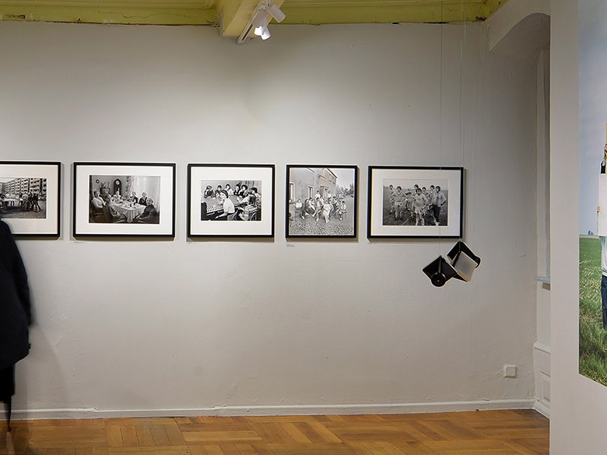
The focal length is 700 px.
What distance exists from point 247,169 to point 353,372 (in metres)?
1.95

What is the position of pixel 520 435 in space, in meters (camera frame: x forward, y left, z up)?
(5.85, -1.54, -1.56)

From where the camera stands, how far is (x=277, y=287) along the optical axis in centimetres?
605

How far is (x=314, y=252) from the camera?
6.14 metres

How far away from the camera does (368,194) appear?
6256 mm

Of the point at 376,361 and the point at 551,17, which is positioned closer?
the point at 551,17

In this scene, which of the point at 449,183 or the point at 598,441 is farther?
the point at 449,183

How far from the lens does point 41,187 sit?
5463 mm

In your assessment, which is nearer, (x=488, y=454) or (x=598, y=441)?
(x=598, y=441)

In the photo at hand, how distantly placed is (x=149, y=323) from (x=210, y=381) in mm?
713

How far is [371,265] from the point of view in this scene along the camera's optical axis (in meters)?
6.26

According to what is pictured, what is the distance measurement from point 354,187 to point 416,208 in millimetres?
565

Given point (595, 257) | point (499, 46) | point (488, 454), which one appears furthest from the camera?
point (499, 46)

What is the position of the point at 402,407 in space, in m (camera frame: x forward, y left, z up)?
(6.33, -0.76, -1.53)

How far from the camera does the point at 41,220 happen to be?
5.45 metres

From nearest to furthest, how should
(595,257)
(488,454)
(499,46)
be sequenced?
1. (595,257)
2. (488,454)
3. (499,46)

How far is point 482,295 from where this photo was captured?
6518 mm

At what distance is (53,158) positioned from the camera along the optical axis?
18.1ft

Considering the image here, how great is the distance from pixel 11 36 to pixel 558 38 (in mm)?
4004

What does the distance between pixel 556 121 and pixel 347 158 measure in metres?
1.80

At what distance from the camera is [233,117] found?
595 centimetres

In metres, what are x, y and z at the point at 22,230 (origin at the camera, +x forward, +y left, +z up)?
(5.41, 2.33, -0.03)

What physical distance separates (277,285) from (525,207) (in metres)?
2.24
